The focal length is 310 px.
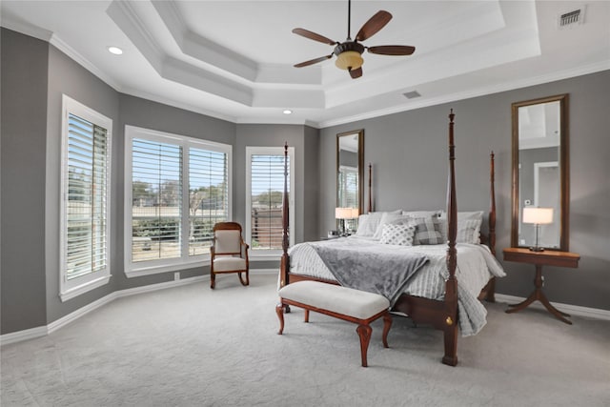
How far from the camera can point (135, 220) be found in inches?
173

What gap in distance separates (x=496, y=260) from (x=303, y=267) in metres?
2.43

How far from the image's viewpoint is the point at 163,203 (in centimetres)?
468

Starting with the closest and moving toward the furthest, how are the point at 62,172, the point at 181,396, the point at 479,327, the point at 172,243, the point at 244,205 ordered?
1. the point at 181,396
2. the point at 479,327
3. the point at 62,172
4. the point at 172,243
5. the point at 244,205

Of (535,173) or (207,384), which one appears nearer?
(207,384)

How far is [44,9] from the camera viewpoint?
2.58 meters

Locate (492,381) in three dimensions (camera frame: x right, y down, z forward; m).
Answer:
(1.32, 1.26, 2.18)

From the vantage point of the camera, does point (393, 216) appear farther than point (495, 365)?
Yes

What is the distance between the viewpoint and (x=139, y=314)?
3.55 m

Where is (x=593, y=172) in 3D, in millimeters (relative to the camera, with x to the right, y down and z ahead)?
(3261, -345, 3500)

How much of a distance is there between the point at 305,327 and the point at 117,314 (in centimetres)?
219

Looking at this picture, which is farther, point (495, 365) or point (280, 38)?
point (280, 38)

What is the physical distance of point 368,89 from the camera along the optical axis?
4598 millimetres

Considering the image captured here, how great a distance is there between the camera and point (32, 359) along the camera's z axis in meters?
2.47

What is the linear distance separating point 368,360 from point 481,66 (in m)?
3.45

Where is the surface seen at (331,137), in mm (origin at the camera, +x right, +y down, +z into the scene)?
(501, -1257, 5914)

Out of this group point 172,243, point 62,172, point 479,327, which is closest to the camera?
point 479,327

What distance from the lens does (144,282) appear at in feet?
14.7

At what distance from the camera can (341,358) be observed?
8.24 ft

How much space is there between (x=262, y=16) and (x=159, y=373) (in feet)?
11.4

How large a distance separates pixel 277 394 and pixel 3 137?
3143 millimetres

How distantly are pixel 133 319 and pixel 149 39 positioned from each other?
10.1ft

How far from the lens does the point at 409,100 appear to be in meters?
4.70
